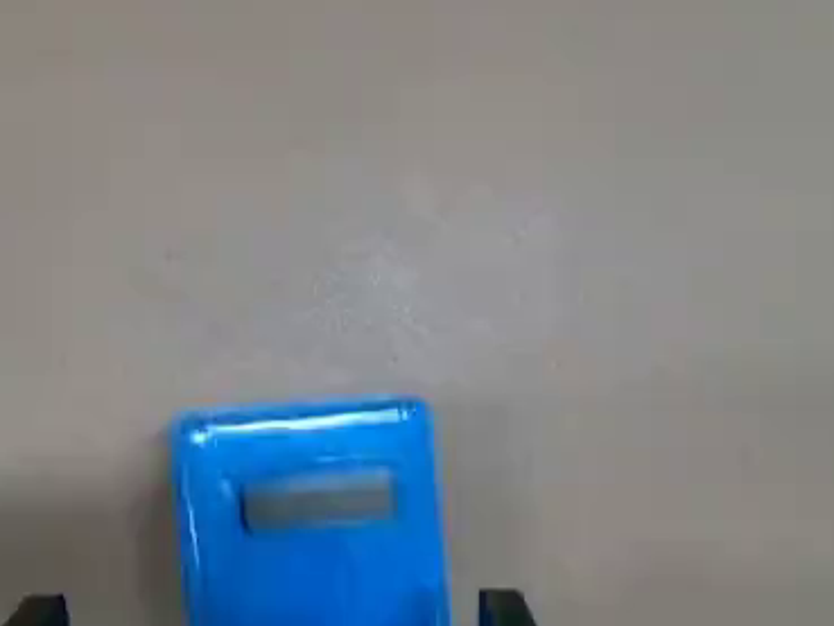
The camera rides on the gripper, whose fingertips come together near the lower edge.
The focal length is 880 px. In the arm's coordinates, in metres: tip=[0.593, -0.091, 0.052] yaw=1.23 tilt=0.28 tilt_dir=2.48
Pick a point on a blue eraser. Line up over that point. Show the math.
Blue eraser: at (322, 620)
Spot straight below the gripper: (279, 607)
Offset right in the picture ≈ 0.008 m
Offset up in the picture ≈ -0.002 m
Picture right, in the arm's axes = (cos(yaw), sin(yaw)) = (cos(1.23), sin(1.23)) = (0.334, 0.942)
Picture up, in the arm's axes = (-sin(yaw), cos(yaw)) = (-0.942, 0.334)
Move = offset right × picture right + offset up × picture up = 0.008 × (0.334, 0.942) + (-0.002) × (-0.942, 0.334) = (0.005, 0.007) m
Target = tip + move = (0.593, -0.091) + (0.005, 0.007) = (0.598, -0.084) m
Length of the move = √(0.005² + 0.007²) = 0.009 m
Lined up before the move (within 0.02 m)? 0.009 < 0.02, so yes
